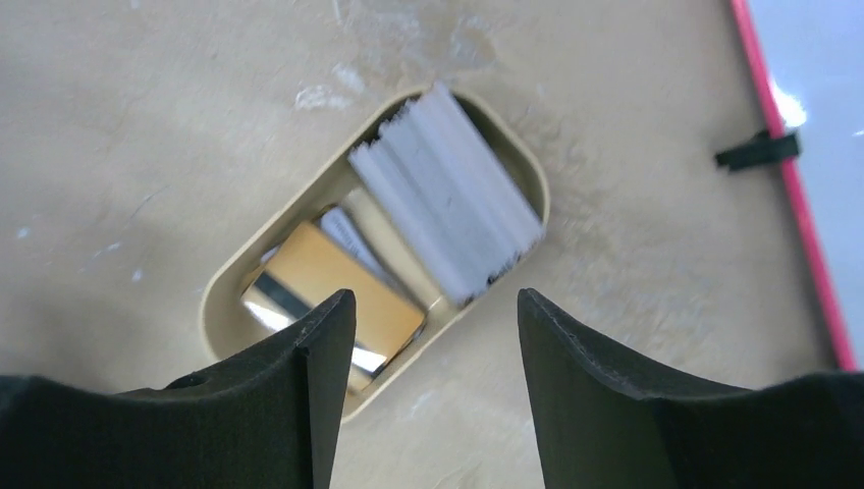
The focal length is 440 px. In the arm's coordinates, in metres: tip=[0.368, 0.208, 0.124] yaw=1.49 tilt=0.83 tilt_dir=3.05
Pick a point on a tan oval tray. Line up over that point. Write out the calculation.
Tan oval tray: pixel (232, 331)
Going straight down, the gripper lands at: (436, 277)
Offset right in the picture ≈ -0.116 m
Offset up in the picture ≈ -0.035 m
Picture right, in the arm's axes = (cos(yaw), sin(yaw)) = (cos(1.49), sin(1.49)) = (0.081, 0.997)
Picture up, in the arm's axes = (-sin(yaw), cos(yaw)) = (-0.997, 0.081)
Move = offset right × picture right + offset up × picture up = -0.116 × (0.081, 0.997) + (-0.035) × (-0.997, 0.081) = (0.025, -0.118) m
New position = tip + move = (0.368, 0.208) + (0.025, -0.118) = (0.393, 0.090) m
Distance to move = √(0.025² + (-0.118)²) = 0.121 m
Lined up before moving (within 0.02 m)? 0.121 ≥ 0.02, so no
